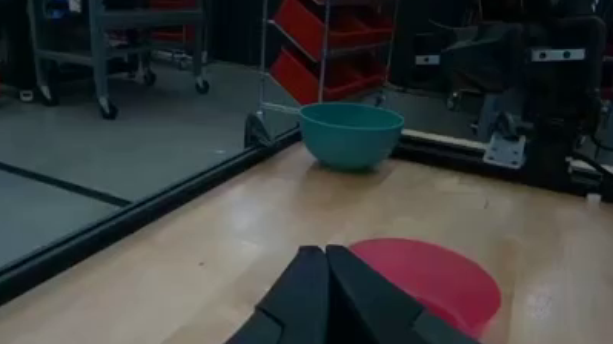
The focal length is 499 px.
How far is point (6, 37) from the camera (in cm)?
348.7
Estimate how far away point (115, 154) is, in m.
2.822
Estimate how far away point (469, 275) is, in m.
0.385
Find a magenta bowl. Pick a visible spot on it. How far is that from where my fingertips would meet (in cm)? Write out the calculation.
Where the fingertips would meet: pixel (330, 270), depth ~ 11.0 cm
Magenta bowl: pixel (427, 283), depth ~ 40.6 cm
Forward = object depth - fingertip depth = 40.6 - 11.0 = 29.6 cm
Right of the fingertips ~ 10.7 cm
Down from the fingertips ~ 6.3 cm
Distance = sqrt(forward**2 + right**2 + down**2) = sqrt(29.6**2 + 10.7**2 + 6.3**2) = 32.1 cm
